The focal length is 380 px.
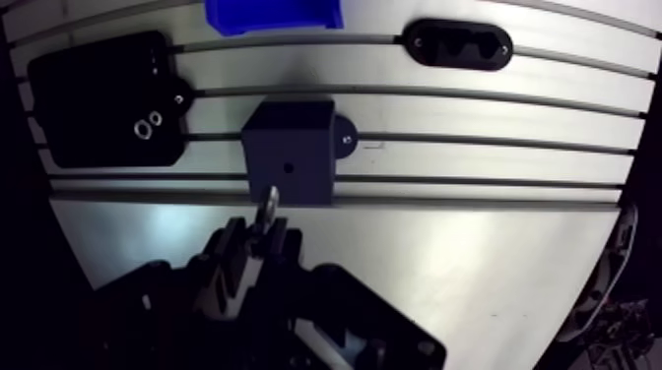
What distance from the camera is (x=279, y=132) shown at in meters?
0.308

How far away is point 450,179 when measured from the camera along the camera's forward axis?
402 millimetres

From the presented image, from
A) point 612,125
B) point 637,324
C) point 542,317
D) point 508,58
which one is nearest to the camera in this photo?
point 508,58

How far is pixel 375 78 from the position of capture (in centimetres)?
34.5

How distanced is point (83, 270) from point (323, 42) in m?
0.519

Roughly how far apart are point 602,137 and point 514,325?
31.9 centimetres

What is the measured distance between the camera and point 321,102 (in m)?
0.355

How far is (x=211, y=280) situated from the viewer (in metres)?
0.123

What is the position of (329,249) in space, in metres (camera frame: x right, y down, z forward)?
(0.003, 0.065, 0.454)

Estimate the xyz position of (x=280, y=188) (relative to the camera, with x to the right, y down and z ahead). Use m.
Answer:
(-0.042, -0.006, 0.336)

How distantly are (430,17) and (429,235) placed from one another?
0.802 feet

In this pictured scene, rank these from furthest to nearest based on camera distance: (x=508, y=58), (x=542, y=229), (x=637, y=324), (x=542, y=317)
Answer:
(x=637, y=324)
(x=542, y=317)
(x=542, y=229)
(x=508, y=58)

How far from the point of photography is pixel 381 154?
0.389 m

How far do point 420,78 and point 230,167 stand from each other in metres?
0.224

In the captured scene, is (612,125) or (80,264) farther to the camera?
(80,264)

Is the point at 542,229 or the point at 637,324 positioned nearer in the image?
the point at 542,229

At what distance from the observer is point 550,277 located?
0.455m

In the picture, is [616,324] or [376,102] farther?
[616,324]

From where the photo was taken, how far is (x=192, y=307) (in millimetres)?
103

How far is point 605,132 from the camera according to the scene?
345 mm

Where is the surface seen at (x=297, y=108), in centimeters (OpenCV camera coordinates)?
(-2.7, -8.0, 34.4)

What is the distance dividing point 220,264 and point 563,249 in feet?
1.512

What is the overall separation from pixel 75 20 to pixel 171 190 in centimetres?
24.1
